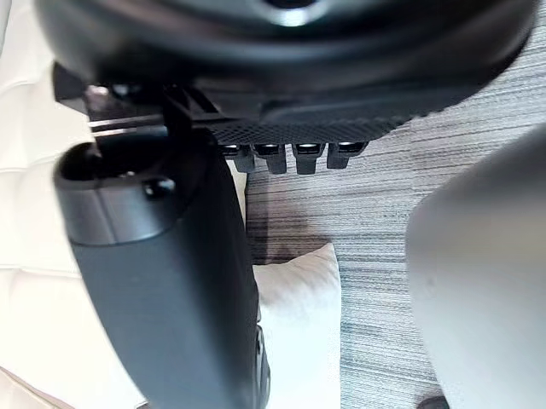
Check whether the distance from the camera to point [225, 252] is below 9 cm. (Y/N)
Y
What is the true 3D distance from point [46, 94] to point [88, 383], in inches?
approx. 19.2 in
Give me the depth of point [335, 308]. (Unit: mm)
approx. 558 mm
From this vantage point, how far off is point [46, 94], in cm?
approx. 45.0 cm
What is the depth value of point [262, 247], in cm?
approx. 70.4 cm
